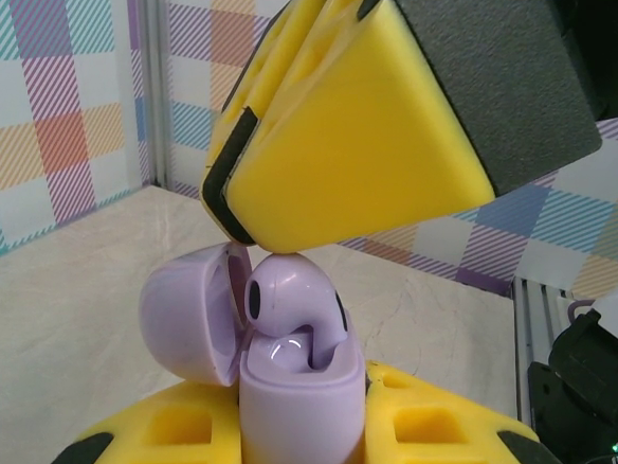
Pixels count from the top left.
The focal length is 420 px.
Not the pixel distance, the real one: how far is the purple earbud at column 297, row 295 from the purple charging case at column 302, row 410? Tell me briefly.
17 mm or so.
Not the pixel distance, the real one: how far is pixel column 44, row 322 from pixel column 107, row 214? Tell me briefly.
280 mm or so.
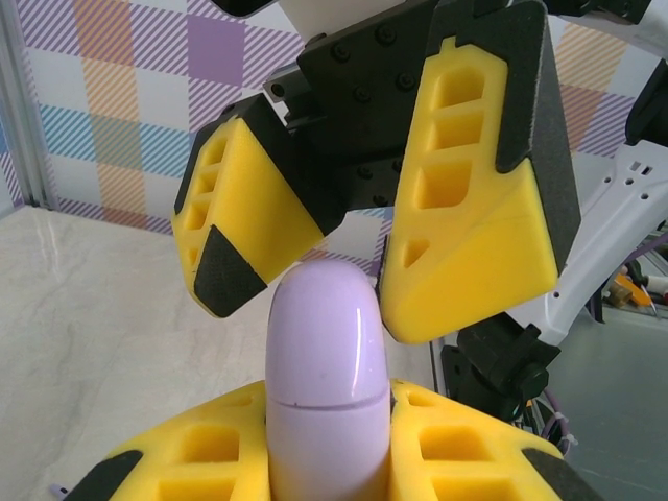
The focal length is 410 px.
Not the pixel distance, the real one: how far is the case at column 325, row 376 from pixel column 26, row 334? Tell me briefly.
556 mm or so.
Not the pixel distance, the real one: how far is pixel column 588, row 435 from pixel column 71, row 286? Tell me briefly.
693 mm or so.
